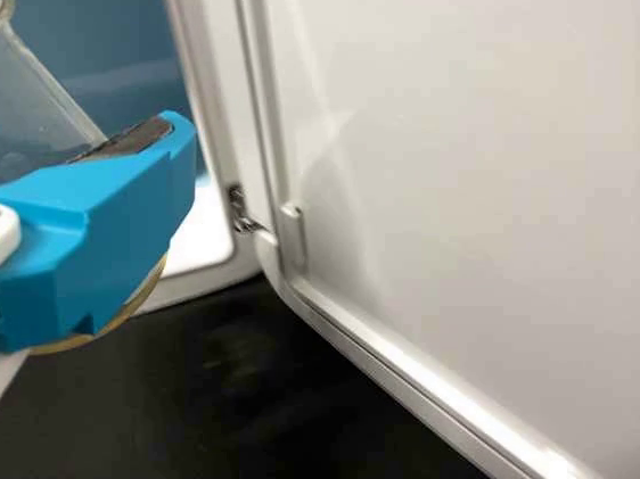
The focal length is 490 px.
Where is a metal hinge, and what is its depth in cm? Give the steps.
Pixel: (244, 223)
Endpoints: (228, 190), (251, 233)
Span in the image = √((251 − 228)² + (233 − 190)²) = 49 px
Physical span ≈ 2.7 cm
Distance = focal length × physical span / span in the image = 490 × 2.7 / 49 = 27.0 cm
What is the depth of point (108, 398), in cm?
28.8
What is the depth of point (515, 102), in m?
0.128
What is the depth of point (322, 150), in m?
0.200
